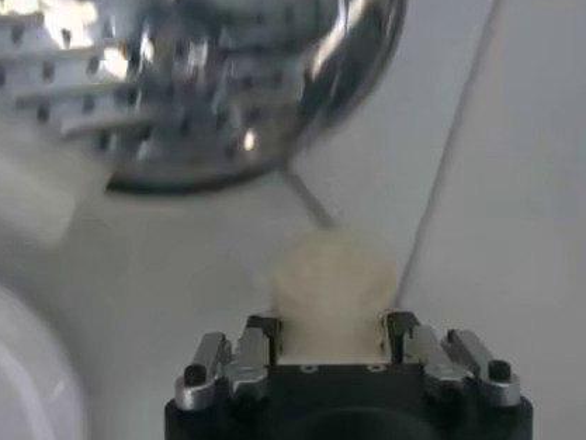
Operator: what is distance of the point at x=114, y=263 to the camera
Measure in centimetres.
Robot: 40.1 cm
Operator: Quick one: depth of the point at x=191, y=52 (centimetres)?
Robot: 30.2 cm
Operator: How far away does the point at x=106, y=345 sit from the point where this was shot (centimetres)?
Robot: 39.0 cm
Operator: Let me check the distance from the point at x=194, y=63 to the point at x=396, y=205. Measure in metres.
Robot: 0.293 m
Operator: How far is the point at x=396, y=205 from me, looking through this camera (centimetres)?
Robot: 51.6 cm
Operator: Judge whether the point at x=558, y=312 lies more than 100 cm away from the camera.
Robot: No
